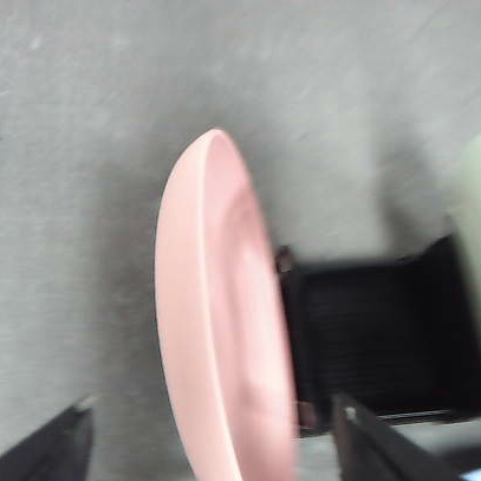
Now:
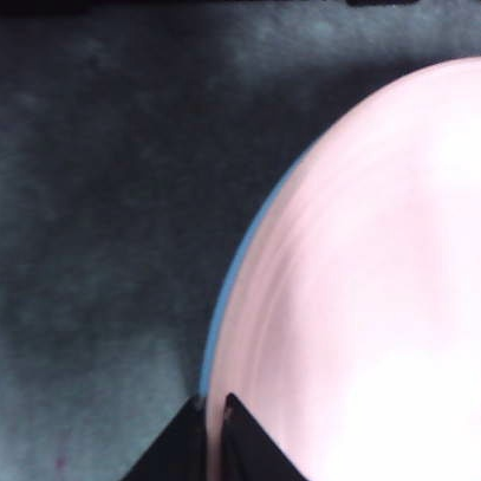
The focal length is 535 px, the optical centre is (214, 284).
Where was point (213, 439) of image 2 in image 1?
on the gripper
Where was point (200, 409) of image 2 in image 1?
on the gripper
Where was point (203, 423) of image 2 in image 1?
on the gripper
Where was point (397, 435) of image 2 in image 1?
out of view
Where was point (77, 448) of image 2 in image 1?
out of view
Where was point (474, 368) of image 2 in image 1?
out of view
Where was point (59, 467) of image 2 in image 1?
out of view
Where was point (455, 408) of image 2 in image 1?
out of view
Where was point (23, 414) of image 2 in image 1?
out of view
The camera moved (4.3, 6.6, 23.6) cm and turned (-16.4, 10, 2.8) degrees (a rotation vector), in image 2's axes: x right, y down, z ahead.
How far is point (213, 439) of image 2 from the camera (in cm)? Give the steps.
Same point in image 1: it moves with the camera, so can't triangulate
Estimated depth: about 11.0 cm
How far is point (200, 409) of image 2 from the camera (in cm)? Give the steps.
Same point in image 1: it moves with the camera, so can't triangulate
Estimated depth: about 11.2 cm
